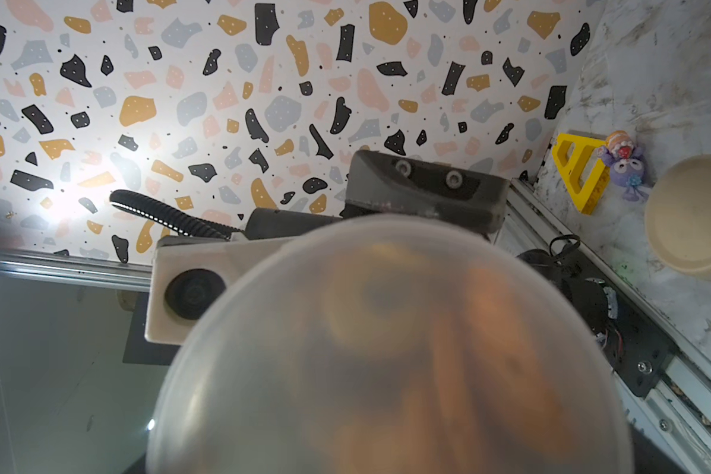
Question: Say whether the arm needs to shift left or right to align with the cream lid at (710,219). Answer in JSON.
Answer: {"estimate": "right"}

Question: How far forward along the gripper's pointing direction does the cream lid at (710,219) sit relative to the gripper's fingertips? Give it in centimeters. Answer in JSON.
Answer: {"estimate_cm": 18}

